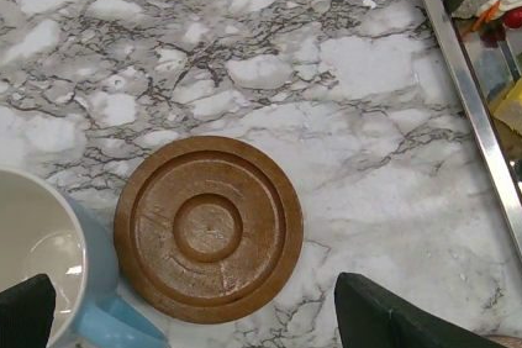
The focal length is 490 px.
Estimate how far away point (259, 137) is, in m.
0.296
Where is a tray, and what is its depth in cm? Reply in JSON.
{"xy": [483, 67], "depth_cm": 29.4}
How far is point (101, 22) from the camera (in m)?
0.309
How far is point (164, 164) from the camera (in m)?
0.286
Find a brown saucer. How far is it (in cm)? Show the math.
Position in the image: (209, 223)
Edges: (115, 230), (301, 230)
Size in pixels = 301 - 115 = 186 px
Actual size ~ 10.7 cm
Depth = focal length * actual size / size in pixels = 490 * 10.7 / 186 = 28.2 cm
